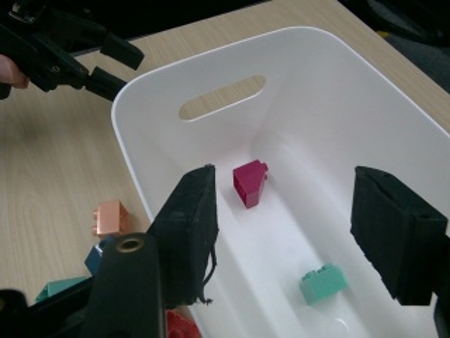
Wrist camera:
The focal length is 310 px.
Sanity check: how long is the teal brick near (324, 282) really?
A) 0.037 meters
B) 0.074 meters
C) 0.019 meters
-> A) 0.037 meters
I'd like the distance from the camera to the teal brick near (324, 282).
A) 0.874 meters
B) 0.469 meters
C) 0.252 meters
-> C) 0.252 meters
